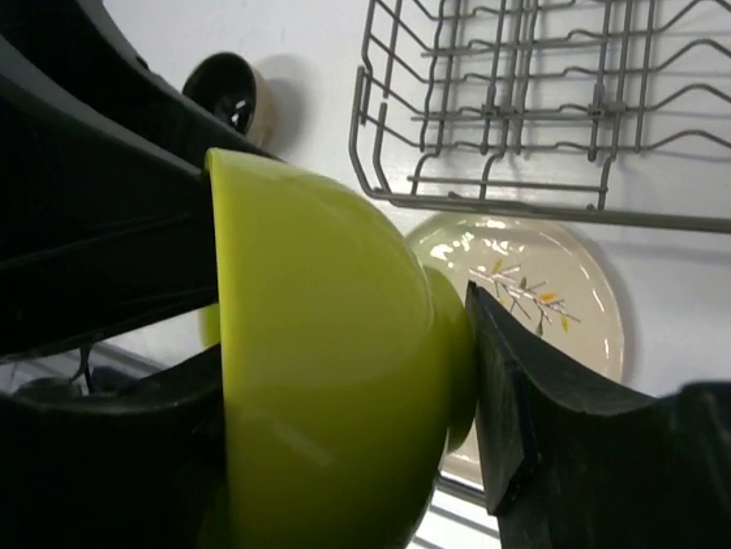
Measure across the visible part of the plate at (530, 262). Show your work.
Physical span ≈ 16.6 cm
Opposite edges: (436, 216), (620, 324)
Span in pixels = sqrt((620 - 436)^2 + (324 - 216)^2) = 213 px
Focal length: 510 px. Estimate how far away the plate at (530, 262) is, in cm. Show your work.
Depth = focal length * physical span / span in pixels = 510 * 16.6 / 213 = 39.7 cm
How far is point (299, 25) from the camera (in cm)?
54.3
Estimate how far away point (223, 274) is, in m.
0.08
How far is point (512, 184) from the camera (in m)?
0.41
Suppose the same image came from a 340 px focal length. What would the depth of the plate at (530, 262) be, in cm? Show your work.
Depth = focal length * physical span / span in pixels = 340 * 16.6 / 213 = 26.5 cm
